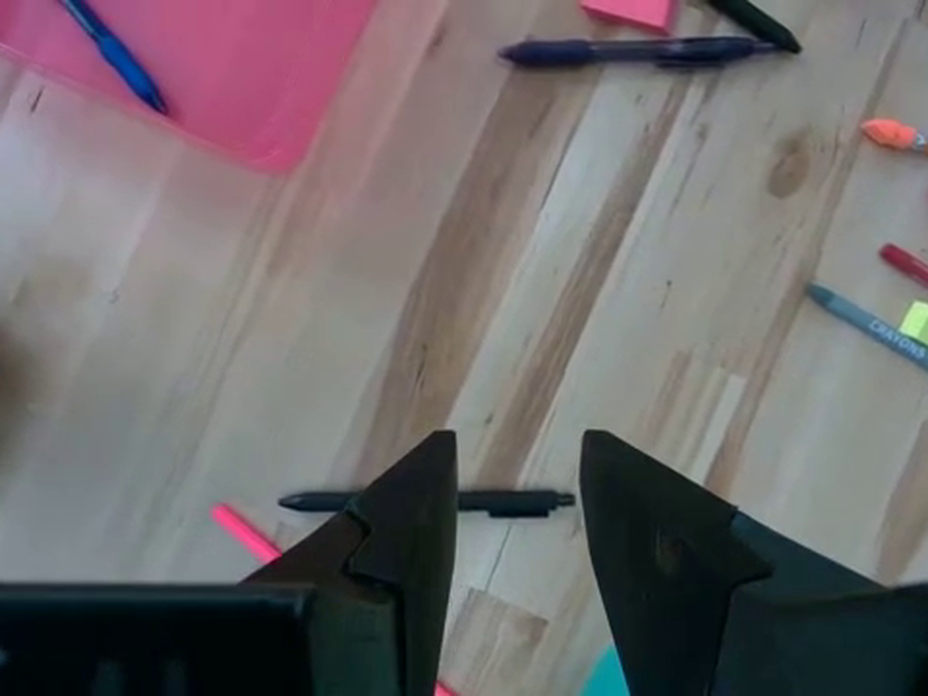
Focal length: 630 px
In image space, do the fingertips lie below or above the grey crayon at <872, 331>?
below
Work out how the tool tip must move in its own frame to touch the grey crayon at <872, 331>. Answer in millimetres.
197 mm right, then 44 mm down, then 212 mm forward
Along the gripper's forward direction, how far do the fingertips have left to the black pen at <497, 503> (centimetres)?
17.3 cm
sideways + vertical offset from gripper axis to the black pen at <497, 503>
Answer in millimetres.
2 mm right, then 122 mm down
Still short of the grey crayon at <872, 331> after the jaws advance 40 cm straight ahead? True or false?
false
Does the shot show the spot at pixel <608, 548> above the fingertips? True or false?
false
